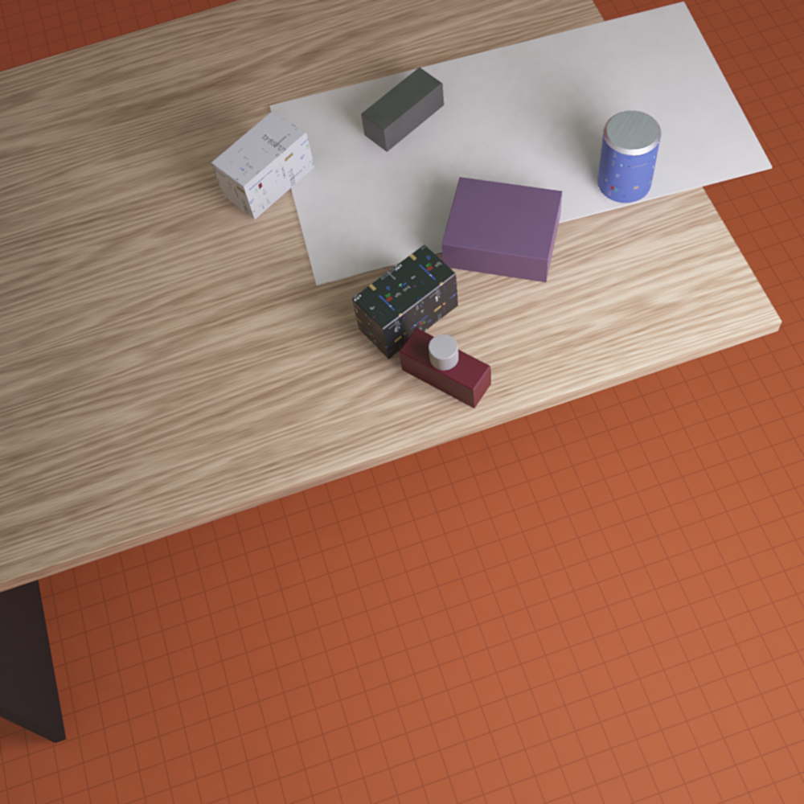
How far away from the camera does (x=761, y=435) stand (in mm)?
2061

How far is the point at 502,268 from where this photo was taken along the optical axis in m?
1.438

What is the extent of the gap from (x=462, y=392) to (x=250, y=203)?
41.5 cm

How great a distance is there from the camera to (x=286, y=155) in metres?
1.497

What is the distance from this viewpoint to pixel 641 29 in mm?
1635

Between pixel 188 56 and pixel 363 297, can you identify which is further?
pixel 188 56

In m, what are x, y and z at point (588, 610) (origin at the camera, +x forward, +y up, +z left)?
(1.935, -0.371, -0.331)

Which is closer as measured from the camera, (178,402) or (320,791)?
(178,402)

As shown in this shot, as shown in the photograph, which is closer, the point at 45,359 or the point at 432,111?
the point at 45,359

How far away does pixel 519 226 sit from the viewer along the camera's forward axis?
142.4cm

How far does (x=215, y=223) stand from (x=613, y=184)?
1.821 feet

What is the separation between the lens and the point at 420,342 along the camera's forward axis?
136.3cm

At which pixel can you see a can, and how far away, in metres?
[628,156], 1.401 metres

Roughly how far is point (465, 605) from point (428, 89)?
91.0 cm

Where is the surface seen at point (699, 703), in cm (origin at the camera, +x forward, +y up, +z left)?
(184.7, -51.2, -50.6)

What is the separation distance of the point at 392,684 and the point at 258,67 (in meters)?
1.056

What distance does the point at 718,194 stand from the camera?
2321mm

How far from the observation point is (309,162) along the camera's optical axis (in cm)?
154.8
